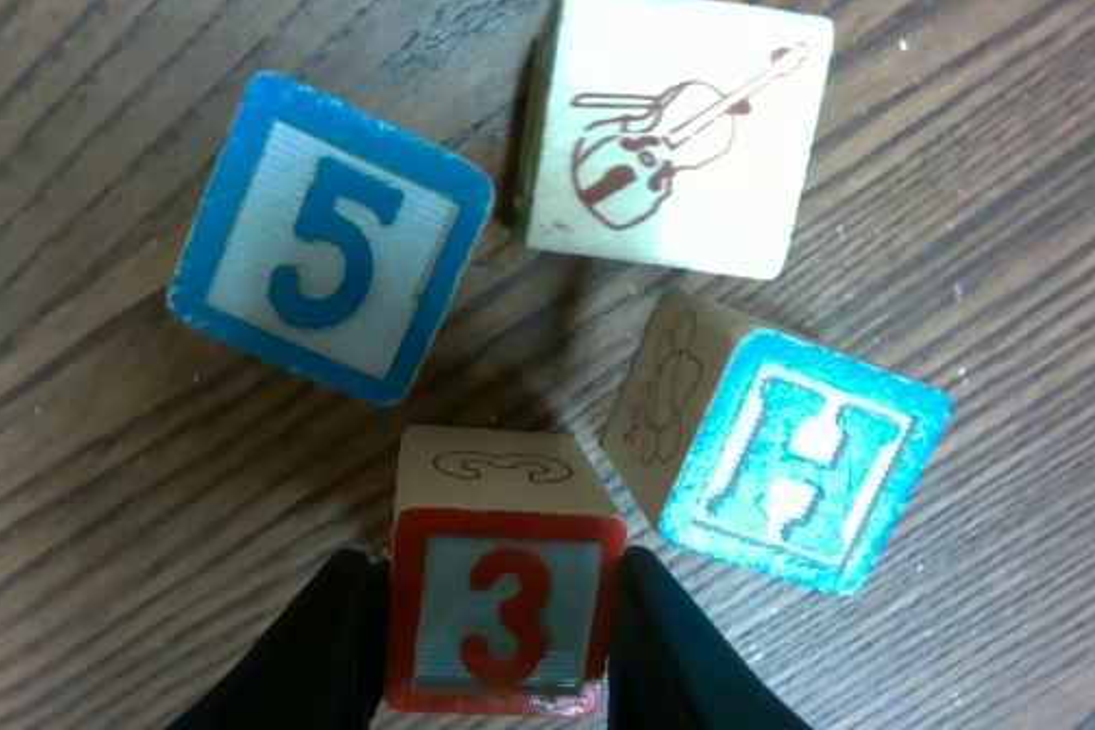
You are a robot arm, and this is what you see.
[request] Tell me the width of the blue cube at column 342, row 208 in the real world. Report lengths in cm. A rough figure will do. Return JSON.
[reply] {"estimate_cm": 3}
